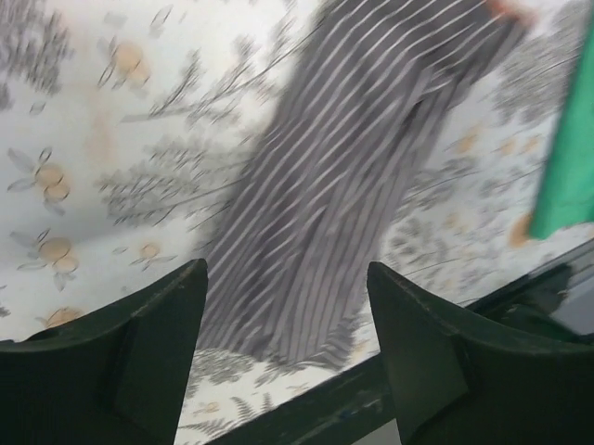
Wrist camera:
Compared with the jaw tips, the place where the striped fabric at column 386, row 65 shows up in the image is higher.
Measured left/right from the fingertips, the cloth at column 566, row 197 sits 24.5 centimeters to the right.
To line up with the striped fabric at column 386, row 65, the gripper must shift right.
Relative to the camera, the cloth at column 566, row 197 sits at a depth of 31.7 centimeters.
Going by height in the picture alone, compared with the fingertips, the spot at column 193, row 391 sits lower.
